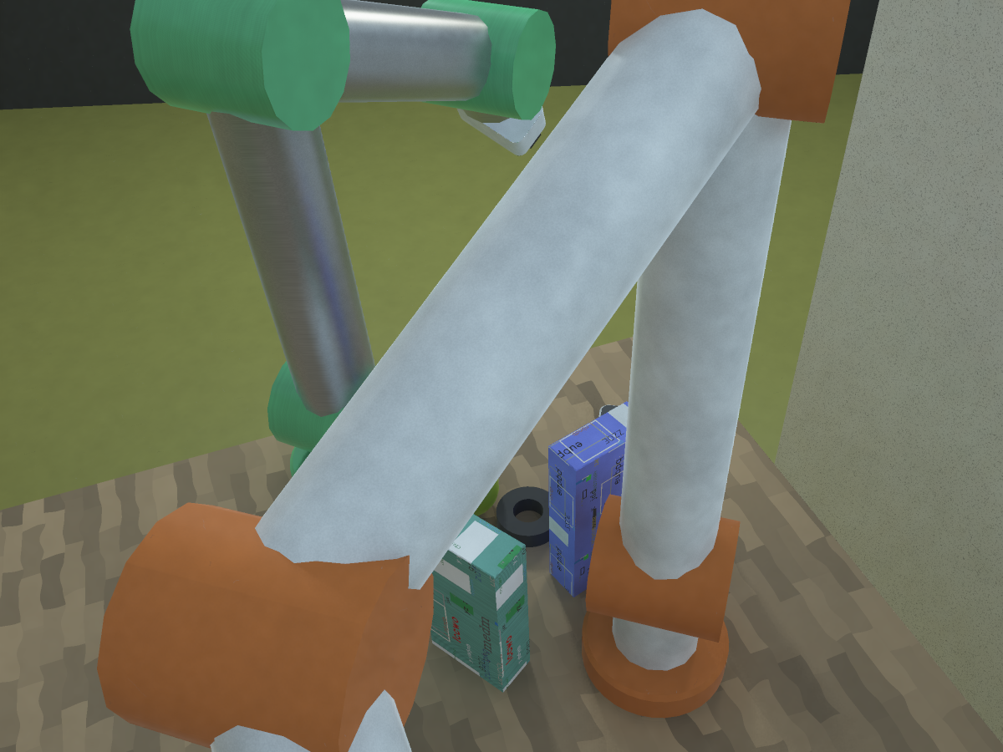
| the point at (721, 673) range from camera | 817 millimeters |
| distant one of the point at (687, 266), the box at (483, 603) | The box at (483, 603) |
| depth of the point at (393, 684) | 404 millimeters |
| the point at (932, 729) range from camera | 797 millimeters |
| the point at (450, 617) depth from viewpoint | 820 millimeters |
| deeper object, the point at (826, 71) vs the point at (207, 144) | The point at (207, 144) |
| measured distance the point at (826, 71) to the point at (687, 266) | 138 millimeters |
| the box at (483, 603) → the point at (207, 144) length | 3069 millimeters |
